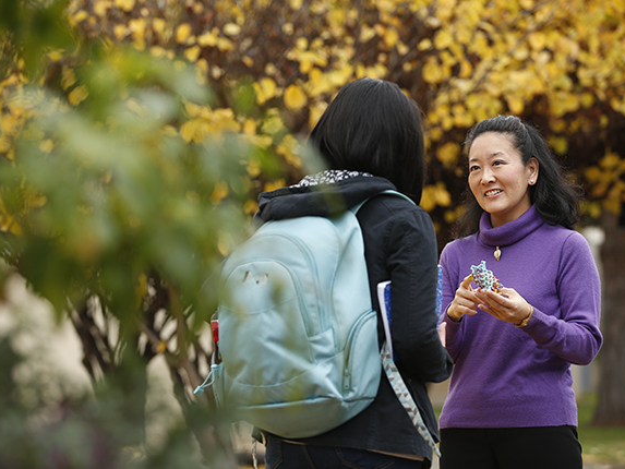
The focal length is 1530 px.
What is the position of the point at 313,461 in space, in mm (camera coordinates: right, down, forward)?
(2, 517, 3471)

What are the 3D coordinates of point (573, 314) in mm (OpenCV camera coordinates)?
(737, 227, 4330)

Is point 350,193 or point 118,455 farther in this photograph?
point 350,193

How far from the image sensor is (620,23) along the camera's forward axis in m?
9.17

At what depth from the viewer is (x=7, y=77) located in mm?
1329

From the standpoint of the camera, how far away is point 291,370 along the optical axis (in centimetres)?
322

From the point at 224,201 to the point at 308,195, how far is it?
7.73ft

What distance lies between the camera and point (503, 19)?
9115mm

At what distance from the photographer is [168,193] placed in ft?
3.58

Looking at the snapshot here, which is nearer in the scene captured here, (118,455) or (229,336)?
(118,455)

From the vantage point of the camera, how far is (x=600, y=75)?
9.16m

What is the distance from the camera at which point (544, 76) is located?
28.9 ft

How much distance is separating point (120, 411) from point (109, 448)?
11 cm

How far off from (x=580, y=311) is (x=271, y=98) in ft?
13.8

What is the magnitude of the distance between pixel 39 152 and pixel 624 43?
8.40m

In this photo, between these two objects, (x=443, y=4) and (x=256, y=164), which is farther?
(x=443, y=4)

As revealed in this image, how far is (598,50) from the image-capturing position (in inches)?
365

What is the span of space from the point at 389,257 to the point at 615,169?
23.7ft

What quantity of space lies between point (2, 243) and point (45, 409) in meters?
1.10

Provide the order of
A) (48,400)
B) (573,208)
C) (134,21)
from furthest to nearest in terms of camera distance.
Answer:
(134,21)
(573,208)
(48,400)

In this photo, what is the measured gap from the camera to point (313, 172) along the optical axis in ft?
3.74

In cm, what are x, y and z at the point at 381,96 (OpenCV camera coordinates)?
(17, -34, 376)

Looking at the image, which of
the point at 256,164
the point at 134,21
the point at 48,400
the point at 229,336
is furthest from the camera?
the point at 134,21
